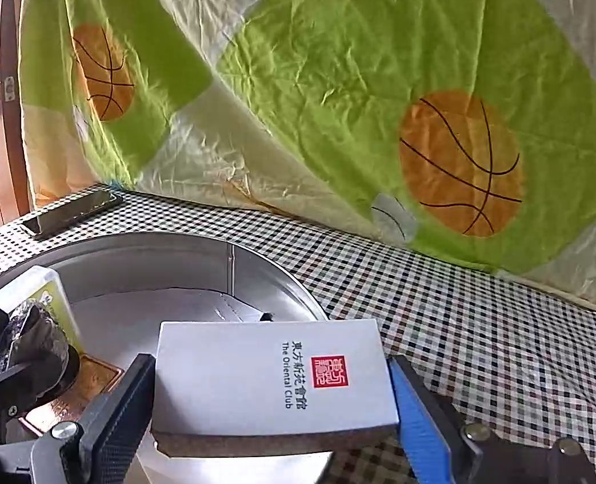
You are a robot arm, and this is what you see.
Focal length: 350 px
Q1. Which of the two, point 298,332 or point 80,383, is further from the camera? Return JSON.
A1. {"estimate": "point 80,383"}

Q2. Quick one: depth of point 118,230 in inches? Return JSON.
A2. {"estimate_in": 16.4}

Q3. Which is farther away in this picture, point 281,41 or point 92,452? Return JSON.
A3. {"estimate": "point 281,41"}

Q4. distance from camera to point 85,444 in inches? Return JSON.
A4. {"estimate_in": 2.2}

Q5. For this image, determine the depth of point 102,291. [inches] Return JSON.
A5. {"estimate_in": 11.1}

